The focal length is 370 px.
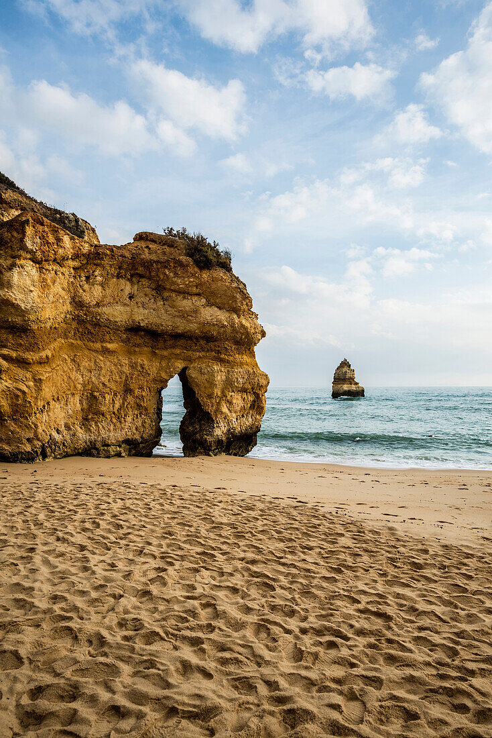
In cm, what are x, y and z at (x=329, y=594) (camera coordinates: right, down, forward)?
(86, 231, 380)

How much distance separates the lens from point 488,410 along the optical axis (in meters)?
35.8

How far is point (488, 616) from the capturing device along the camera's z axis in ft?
11.5

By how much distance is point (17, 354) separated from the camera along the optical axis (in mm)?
8656

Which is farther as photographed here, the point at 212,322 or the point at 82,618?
the point at 212,322

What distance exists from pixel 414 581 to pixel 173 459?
8.06 meters

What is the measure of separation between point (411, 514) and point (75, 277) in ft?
31.7

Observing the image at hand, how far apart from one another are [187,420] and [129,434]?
2112mm

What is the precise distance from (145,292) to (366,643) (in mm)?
10049

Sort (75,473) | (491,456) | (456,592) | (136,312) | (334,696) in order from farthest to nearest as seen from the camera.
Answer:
1. (491,456)
2. (136,312)
3. (75,473)
4. (456,592)
5. (334,696)

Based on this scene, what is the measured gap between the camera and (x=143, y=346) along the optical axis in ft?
36.8

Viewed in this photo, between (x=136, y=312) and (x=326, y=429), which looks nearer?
(x=136, y=312)

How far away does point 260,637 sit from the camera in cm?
310

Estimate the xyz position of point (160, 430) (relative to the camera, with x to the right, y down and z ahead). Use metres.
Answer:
(-2.72, 1.95, 11.79)

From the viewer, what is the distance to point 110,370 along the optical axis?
1051 cm

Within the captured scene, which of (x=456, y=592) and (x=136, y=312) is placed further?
(x=136, y=312)

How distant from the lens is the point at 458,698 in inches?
99.1

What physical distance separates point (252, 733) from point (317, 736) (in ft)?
1.27

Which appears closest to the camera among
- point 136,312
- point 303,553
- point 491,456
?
point 303,553

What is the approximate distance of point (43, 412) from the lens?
9109 millimetres

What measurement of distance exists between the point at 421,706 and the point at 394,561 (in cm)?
229

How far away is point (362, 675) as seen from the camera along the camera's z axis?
2.71m

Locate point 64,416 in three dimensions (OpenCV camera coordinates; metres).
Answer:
(-4.79, 1.24, 9.74)
